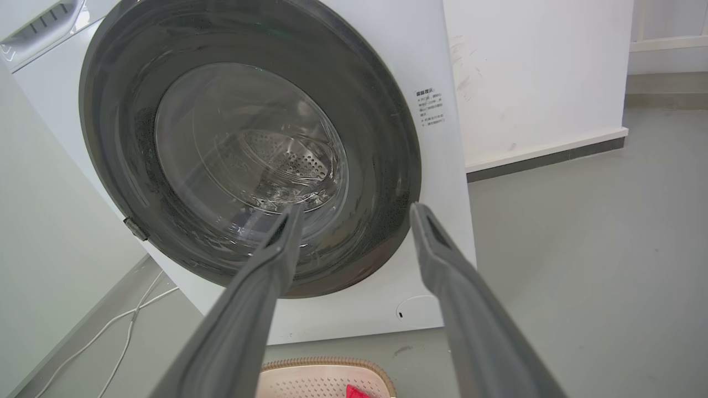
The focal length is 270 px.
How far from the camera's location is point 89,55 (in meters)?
0.340

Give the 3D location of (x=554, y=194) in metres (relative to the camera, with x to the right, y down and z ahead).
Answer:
(0.634, -0.008, 0.836)

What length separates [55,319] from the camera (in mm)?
1033

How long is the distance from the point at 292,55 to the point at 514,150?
0.912 meters

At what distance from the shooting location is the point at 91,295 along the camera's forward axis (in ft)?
3.819

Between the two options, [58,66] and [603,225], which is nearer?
[58,66]

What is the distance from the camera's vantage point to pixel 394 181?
36.1 cm

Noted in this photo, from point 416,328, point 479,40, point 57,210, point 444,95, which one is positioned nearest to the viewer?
point 444,95

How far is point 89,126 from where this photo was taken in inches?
15.00

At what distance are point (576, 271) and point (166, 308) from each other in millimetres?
1297

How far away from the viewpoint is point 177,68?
1.156ft

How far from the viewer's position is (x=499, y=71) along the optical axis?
0.830 meters

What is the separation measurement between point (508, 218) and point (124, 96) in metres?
0.933

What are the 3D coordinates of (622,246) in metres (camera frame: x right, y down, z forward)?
(0.634, 0.116, 0.610)

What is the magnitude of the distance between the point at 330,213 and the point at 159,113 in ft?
0.974

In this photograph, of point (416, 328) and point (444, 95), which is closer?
point (444, 95)

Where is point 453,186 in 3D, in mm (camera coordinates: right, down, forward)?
(150, -15, 401)

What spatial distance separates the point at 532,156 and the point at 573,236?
366 millimetres

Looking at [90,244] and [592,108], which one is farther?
[90,244]

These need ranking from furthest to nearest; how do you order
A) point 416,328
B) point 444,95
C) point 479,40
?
point 479,40, point 416,328, point 444,95

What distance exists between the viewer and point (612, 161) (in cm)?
86.5

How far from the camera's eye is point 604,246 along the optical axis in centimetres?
62.7

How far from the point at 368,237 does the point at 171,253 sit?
358 mm
